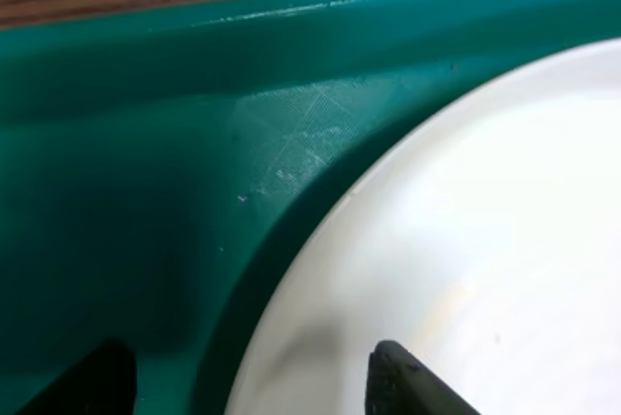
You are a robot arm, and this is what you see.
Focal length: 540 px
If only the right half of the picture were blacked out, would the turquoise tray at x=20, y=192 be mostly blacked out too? no
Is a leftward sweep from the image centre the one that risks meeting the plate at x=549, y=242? no
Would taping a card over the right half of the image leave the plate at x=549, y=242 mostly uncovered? no
